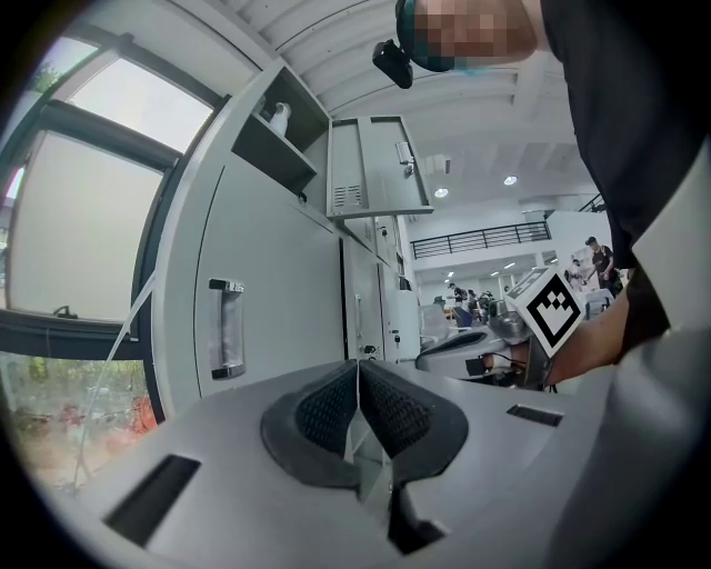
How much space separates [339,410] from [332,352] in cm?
26.0

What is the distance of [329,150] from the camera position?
1.343 ft

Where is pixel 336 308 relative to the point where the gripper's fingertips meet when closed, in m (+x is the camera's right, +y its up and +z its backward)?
(-0.052, -0.001, -0.251)

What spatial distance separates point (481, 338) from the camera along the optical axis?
0.163 meters

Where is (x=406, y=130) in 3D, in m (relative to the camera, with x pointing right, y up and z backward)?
(0.148, 0.454, -0.383)

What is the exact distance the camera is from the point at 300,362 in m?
0.250

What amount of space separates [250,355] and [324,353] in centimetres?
15.5

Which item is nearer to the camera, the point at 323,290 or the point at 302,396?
the point at 302,396

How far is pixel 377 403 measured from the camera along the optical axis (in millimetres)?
85

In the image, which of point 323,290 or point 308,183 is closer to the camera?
point 323,290

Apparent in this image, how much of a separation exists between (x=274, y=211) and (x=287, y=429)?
0.260 meters

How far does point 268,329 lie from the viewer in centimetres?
20.6

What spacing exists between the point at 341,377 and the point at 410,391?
3.9 cm

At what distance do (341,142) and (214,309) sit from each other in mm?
526

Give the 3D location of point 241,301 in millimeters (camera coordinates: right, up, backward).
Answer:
(-136, -22, -176)

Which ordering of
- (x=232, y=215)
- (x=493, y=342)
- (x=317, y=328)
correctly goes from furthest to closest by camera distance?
(x=317, y=328) > (x=232, y=215) > (x=493, y=342)

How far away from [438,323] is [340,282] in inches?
66.47

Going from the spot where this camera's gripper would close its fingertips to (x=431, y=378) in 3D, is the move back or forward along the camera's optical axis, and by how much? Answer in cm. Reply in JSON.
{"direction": "back", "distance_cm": 2.9}

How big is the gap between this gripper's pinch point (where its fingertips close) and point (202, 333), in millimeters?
165

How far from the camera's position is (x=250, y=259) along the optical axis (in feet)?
0.625

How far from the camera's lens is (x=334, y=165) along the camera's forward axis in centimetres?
40.1

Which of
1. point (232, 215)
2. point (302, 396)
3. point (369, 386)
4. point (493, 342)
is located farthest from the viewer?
point (232, 215)

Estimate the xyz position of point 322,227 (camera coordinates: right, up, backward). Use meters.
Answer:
(-0.070, 0.118, -0.337)

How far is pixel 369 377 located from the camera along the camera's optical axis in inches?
3.67

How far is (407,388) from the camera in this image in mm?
72

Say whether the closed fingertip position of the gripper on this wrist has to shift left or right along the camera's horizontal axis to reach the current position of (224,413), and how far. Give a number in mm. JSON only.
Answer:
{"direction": "left", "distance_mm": 63}

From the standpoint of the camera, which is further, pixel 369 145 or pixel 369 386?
pixel 369 145
